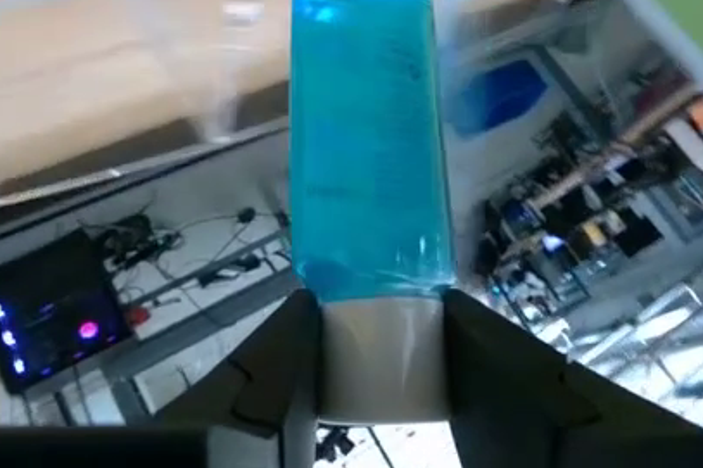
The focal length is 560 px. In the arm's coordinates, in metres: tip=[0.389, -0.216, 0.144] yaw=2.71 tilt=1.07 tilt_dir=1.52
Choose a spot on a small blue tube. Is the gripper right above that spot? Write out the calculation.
Small blue tube: at (363, 128)
Spot straight below the gripper: above the image
Offset right in the image ≈ 0.013 m
Offset up in the image ≈ 0.022 m (measured in the arm's xy plane; from this camera angle, the point appears below the landing spot)
Image right, in the arm's axes = (cos(yaw), sin(yaw)) = (cos(2.71), sin(2.71)) = (-0.908, 0.418)
Image up, in the arm's axes = (-sin(yaw), cos(yaw)) = (-0.418, -0.908)
Move = offset right · image right + offset up · image up = 0.013 · (-0.908, 0.418) + 0.022 · (-0.418, -0.908) = (-0.021, -0.015) m
Target = tip + move = (0.389, -0.216) + (-0.021, -0.015) = (0.368, -0.231) m
Length of the move = √((-0.021)² + (-0.015)²) = 0.026 m
Lined up (within 0.02 m)? 0.026 ≥ 0.02, so no
